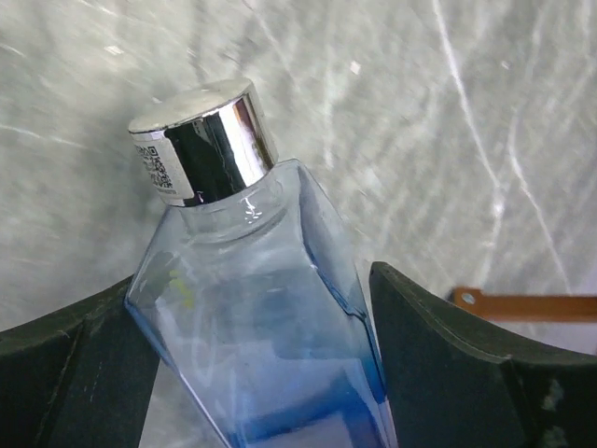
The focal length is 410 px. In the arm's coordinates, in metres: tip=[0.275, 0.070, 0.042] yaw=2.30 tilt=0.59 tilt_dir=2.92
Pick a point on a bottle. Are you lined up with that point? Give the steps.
Bottle: pixel (246, 305)
Where the gripper would land: (269, 272)
Offset right in the picture ≈ -0.022 m
Offset up in the picture ≈ 0.019 m (measured in the arm's xy plane; from this camera angle, the point appears below the landing spot)
Picture right, in the arm's axes = (cos(yaw), sin(yaw)) = (cos(2.30), sin(2.30)) = (-0.666, 0.746)
Picture up, in the arm's axes = (-sin(yaw), cos(yaw)) = (-0.746, -0.666)
Move = offset right · picture right + offset up · picture up = -0.022 · (-0.666, 0.746) + 0.019 · (-0.746, -0.666) = (0.000, -0.029) m
New position = tip + move = (0.275, 0.070) + (0.000, -0.029) = (0.275, 0.041) m
Distance to move = √(0.000² + (-0.029)²) = 0.029 m
Lined up (within 0.02 m)? 0.029 ≥ 0.02, so no
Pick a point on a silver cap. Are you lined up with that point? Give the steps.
Silver cap: pixel (200, 134)
Where the gripper would land: (269, 272)
Offset right in the picture ≈ -0.025 m
Offset up in the picture ≈ 0.061 m
Picture right, in the arm's axes = (cos(yaw), sin(yaw)) = (cos(2.30), sin(2.30)) = (-0.666, 0.746)
Picture up, in the arm's axes = (-sin(yaw), cos(yaw)) = (-0.746, -0.666)
Move = offset right · picture right + offset up · picture up = -0.025 · (-0.666, 0.746) + 0.061 · (-0.746, -0.666) = (-0.029, -0.059) m
New position = tip + move = (0.275, 0.070) + (-0.029, -0.059) = (0.246, 0.011) m
Distance to move = √((-0.029)² + (-0.059)²) = 0.066 m
Lined up (within 0.02 m)? 0.066 ≥ 0.02, so no
